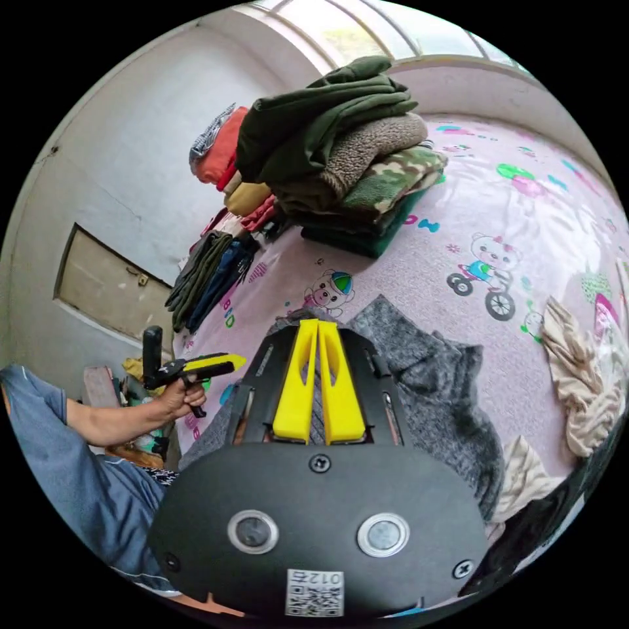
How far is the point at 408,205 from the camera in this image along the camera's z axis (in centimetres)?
42.1

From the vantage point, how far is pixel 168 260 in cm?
198.4

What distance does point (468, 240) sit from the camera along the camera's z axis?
0.349 metres

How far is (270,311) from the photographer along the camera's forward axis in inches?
23.78

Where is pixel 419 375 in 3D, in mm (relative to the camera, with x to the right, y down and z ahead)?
(189, 98, 287)

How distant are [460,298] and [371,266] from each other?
0.793 ft

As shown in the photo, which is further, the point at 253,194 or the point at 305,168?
the point at 253,194

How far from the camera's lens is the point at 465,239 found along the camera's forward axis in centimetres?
35.3

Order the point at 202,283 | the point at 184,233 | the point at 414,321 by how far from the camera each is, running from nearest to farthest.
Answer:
the point at 414,321 < the point at 202,283 < the point at 184,233

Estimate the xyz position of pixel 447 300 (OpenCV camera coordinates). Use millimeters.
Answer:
(290, -41, 334)

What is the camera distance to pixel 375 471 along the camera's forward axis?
4.2cm

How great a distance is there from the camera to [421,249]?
41.4cm

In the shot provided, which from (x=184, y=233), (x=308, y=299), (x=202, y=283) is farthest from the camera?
(x=184, y=233)

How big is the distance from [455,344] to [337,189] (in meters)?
0.374

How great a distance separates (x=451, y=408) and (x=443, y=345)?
11.5 cm

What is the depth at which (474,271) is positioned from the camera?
0.317 metres

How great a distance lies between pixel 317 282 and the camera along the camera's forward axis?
0.555 meters

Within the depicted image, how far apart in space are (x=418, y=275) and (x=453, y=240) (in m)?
0.155

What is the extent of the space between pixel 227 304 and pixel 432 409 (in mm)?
838

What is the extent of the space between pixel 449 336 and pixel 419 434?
7.63 inches

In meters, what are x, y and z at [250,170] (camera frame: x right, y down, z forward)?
(-0.169, -0.408, 0.391)

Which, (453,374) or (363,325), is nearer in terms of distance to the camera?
(453,374)

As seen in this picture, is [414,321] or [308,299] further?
[308,299]
